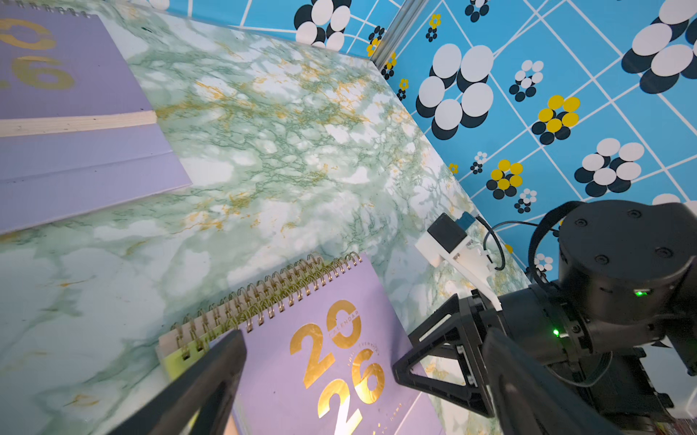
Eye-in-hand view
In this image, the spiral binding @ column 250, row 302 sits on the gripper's left.
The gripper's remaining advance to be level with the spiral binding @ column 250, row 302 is 8.7 cm.
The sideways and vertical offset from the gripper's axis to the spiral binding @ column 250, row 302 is 9.3 cm left and 7.6 cm down.
